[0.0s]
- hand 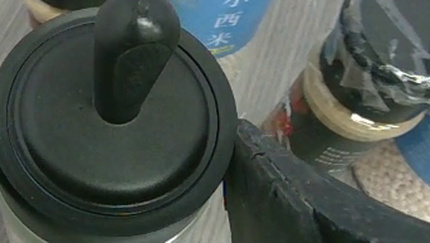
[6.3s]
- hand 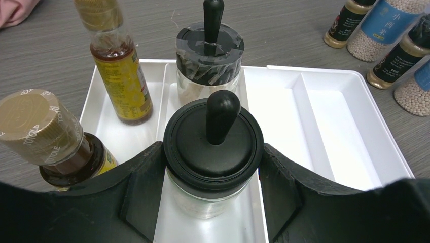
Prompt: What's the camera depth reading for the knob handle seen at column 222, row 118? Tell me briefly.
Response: 103 mm, roughly.

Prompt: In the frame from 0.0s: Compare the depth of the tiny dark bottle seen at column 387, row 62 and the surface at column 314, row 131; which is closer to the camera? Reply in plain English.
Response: The tiny dark bottle seen at column 387, row 62, it seems.

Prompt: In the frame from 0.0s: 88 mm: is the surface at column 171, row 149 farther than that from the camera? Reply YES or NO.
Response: YES

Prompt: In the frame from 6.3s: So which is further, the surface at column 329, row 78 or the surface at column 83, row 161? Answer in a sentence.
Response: The surface at column 329, row 78 is deeper.

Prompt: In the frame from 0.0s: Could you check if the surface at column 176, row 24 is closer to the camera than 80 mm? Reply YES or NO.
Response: NO

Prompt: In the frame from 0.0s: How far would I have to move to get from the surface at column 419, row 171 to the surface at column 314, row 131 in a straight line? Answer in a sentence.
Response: The distance is about 49 mm.

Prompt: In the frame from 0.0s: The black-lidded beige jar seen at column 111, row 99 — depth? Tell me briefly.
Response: About 116 mm.

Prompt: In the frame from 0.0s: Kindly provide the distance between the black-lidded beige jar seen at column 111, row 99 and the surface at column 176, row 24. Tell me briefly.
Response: Approximately 25 mm.

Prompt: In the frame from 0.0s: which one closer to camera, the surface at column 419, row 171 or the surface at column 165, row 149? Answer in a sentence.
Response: The surface at column 165, row 149 is closest.

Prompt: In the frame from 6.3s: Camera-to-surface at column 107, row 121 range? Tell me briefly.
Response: About 267 mm from the camera.

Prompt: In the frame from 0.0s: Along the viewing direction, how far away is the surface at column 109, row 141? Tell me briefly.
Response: Roughly 125 mm from the viewpoint.

